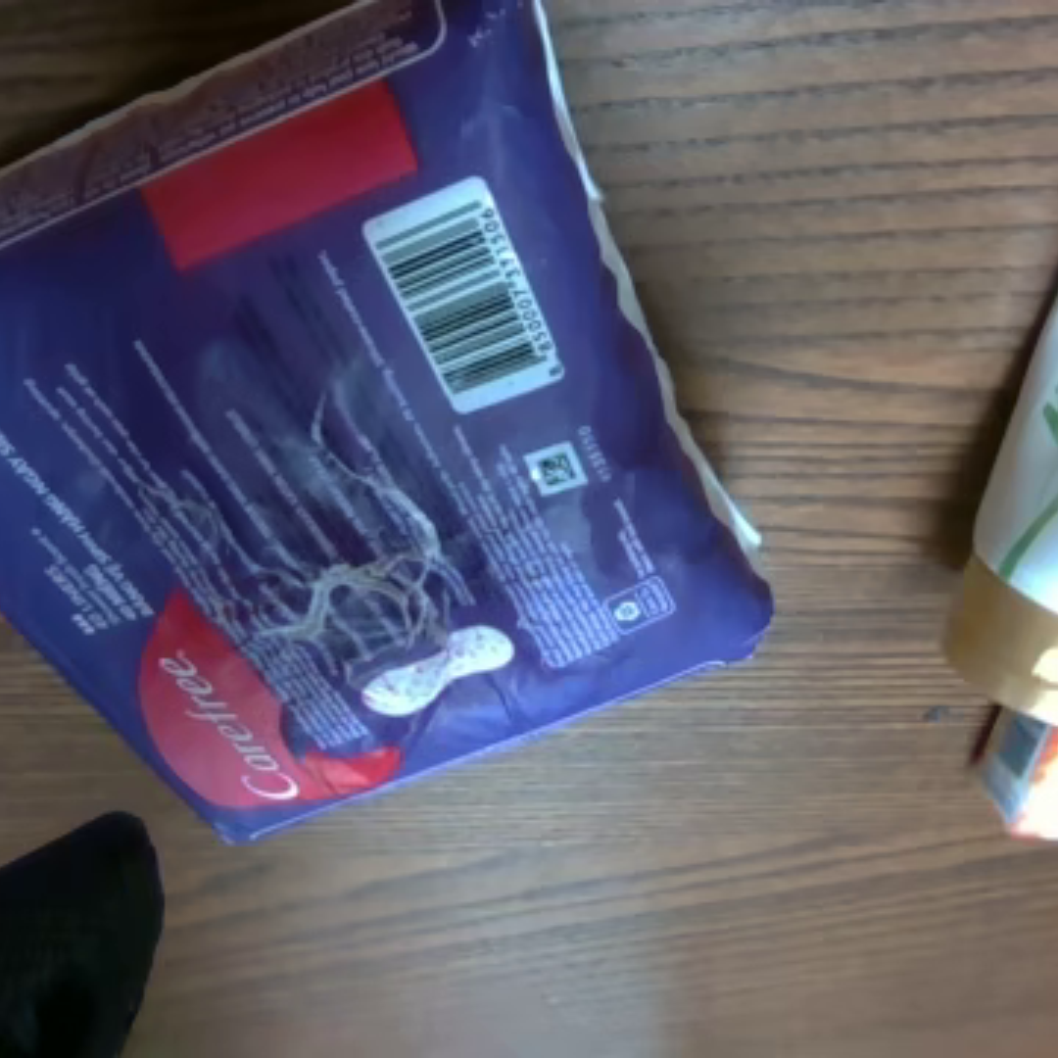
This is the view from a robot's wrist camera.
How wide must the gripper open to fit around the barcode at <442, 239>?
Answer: 0.018 metres
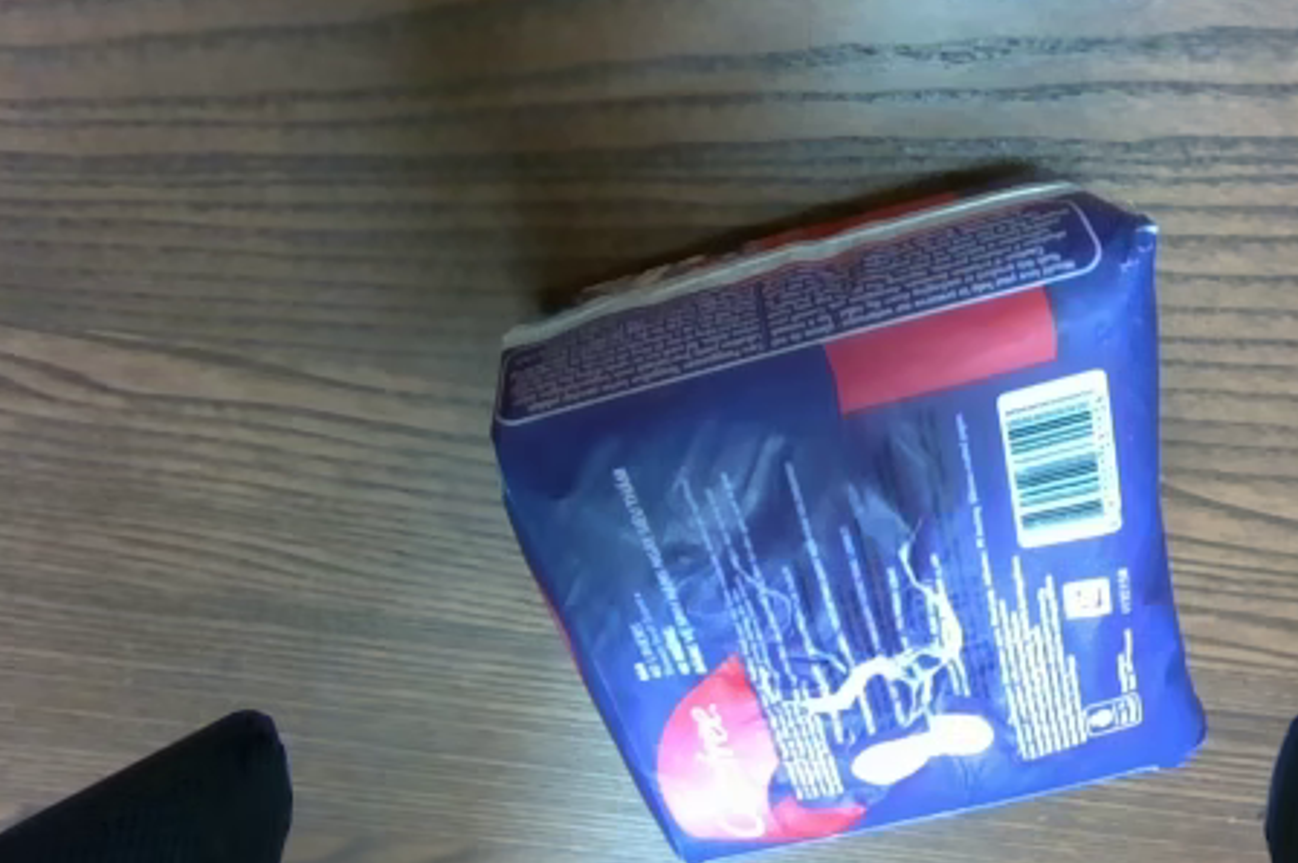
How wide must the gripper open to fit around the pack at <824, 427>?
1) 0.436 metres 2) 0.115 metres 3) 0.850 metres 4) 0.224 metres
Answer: 2) 0.115 metres
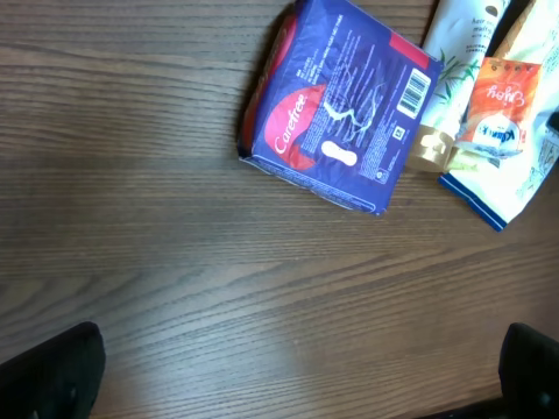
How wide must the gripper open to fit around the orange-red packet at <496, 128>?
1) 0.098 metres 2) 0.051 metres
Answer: 2) 0.051 metres
